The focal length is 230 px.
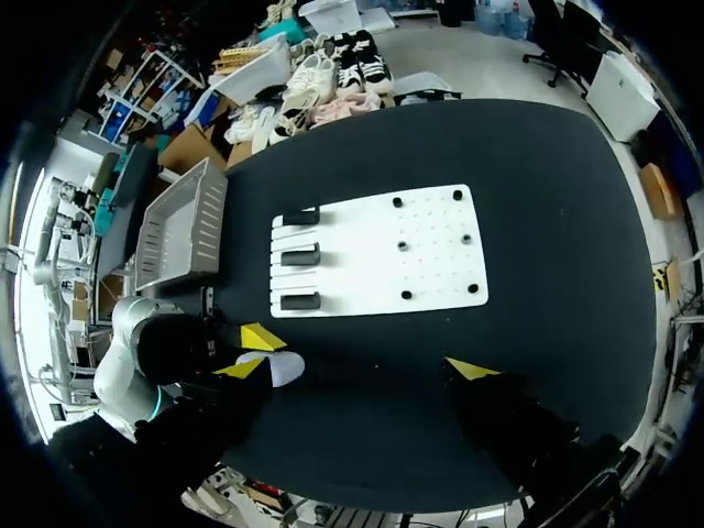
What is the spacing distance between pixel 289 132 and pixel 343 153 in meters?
0.464

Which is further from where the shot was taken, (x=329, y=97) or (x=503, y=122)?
(x=329, y=97)

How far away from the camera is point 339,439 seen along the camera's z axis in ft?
0.924

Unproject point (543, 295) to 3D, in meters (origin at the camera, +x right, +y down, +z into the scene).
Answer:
(0.239, 0.024, 0.225)

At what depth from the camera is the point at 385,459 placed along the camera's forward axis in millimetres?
257

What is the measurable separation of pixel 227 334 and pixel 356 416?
0.205 metres

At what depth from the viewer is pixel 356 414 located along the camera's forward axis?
0.280m

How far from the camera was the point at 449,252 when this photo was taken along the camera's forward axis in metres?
0.266

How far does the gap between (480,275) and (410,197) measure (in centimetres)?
13.4

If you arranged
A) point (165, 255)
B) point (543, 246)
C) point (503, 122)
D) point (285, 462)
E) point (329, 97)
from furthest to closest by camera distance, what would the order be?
point (329, 97) → point (165, 255) → point (285, 462) → point (503, 122) → point (543, 246)

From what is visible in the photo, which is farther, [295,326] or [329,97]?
[329,97]

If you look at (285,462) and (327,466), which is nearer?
(327,466)

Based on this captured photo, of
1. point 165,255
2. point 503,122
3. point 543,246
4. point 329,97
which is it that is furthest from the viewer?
point 329,97

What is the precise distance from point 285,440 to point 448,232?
40.8 centimetres

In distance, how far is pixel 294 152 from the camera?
377mm

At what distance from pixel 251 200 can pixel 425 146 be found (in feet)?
1.053

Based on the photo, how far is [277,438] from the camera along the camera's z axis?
312mm

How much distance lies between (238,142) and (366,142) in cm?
79.5

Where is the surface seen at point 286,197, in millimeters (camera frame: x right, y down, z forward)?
(-119, -133, 364)

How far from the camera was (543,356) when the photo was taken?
0.213 m

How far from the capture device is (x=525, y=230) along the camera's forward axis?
24.3 centimetres

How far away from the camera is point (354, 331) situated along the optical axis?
0.297m

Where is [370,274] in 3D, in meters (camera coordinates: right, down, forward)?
(0.017, -0.002, 0.293)
